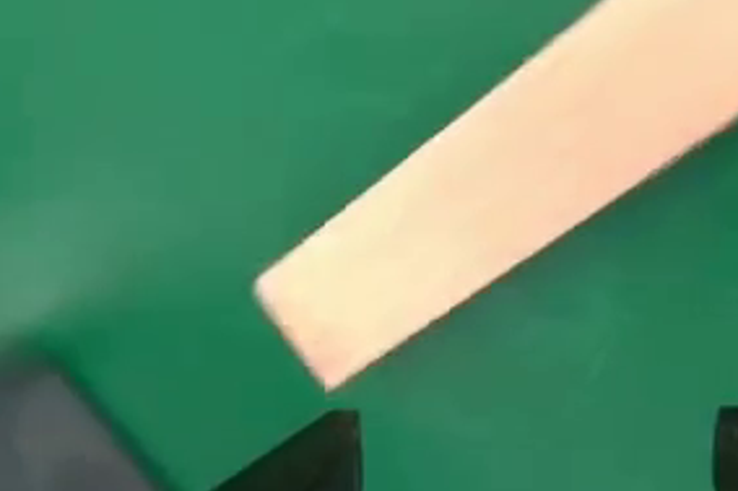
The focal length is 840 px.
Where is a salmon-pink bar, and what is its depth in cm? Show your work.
Location: (541, 146)
Opposite edges: (491, 92), (581, 225)
Apparent size = sqrt((581 - 491)^2 + (225 - 92)^2) = 161 px
Real size: about 2.7 cm
Depth = focal length * real size / apparent size = 840 * 2.7 / 161 = 14.1 cm
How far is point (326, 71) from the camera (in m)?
0.173
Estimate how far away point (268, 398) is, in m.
0.203
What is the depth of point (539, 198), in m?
0.145
